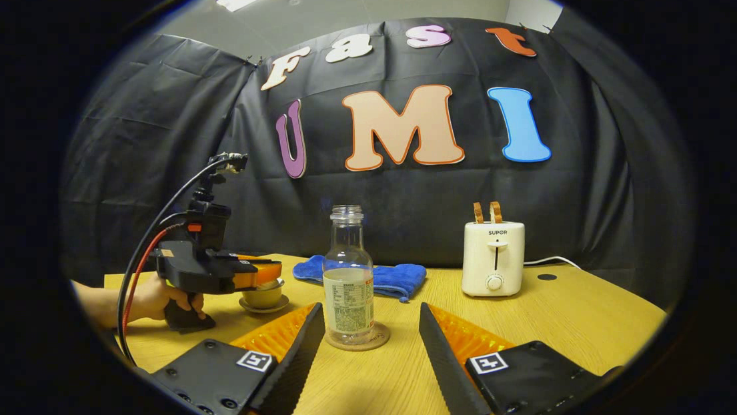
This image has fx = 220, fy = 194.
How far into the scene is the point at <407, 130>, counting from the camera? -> 679 mm, roughly.
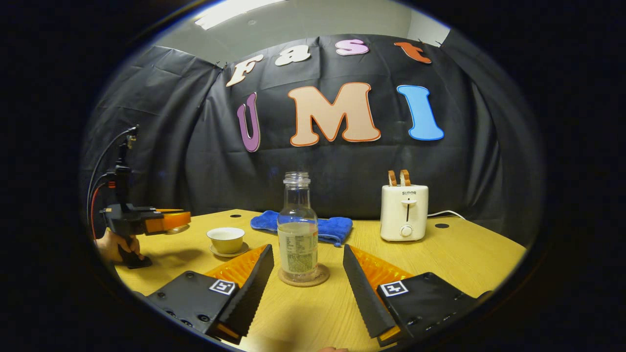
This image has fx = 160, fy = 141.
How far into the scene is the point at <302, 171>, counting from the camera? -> 724 mm, roughly.
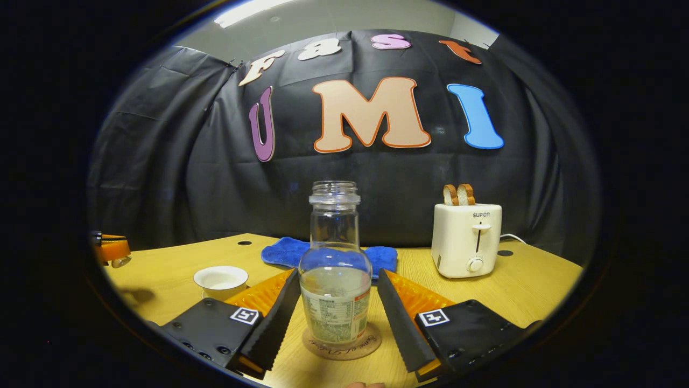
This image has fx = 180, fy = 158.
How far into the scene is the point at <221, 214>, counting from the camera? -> 657 mm, roughly.
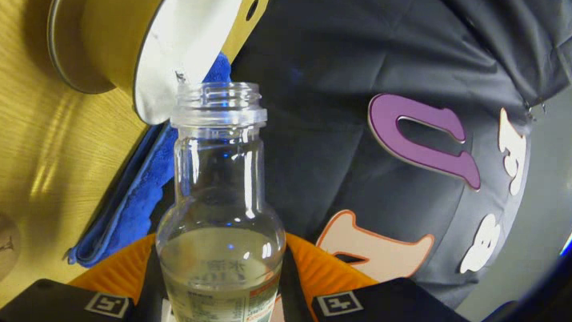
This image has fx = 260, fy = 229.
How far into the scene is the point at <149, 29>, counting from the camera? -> 54 mm, roughly.
